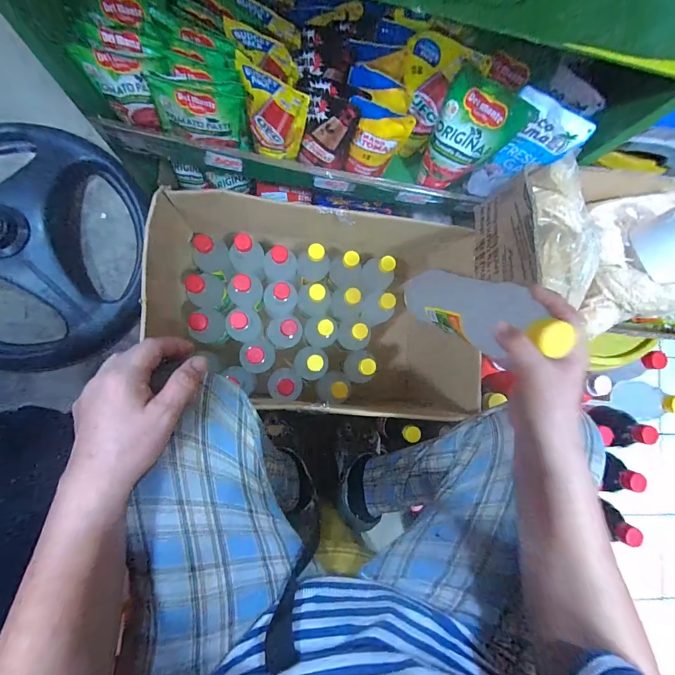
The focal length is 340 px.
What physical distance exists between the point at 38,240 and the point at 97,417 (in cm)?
57.9

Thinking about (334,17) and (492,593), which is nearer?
(492,593)

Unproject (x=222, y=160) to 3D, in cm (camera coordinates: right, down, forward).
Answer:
(-15.6, -24.1, 46.7)

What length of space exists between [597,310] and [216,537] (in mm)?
499

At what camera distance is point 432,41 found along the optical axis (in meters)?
0.379

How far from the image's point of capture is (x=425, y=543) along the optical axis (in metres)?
0.383

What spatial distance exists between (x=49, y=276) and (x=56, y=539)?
0.593 m

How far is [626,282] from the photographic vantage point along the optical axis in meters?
0.418

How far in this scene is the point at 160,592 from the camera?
0.928 ft

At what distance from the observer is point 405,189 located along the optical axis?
49.8cm

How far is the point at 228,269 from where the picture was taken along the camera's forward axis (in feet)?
2.177

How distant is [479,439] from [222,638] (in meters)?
0.321

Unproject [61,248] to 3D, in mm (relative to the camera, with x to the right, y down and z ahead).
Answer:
(-533, -172, 661)

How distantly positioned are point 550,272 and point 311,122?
0.333 meters

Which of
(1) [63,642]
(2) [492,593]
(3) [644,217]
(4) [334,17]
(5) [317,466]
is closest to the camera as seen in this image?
(1) [63,642]

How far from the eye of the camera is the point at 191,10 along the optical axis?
1.199ft

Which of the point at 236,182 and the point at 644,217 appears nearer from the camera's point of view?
the point at 644,217

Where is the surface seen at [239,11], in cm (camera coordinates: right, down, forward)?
(-10.7, -35.6, 37.4)

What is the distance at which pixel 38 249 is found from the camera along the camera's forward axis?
0.629 metres

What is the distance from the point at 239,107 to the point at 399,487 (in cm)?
57.1

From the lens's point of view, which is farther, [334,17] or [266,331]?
[266,331]

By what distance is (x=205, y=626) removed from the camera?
11.39 inches

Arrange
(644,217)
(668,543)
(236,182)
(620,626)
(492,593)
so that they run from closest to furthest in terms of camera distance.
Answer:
(620,626) < (492,593) < (644,217) < (236,182) < (668,543)
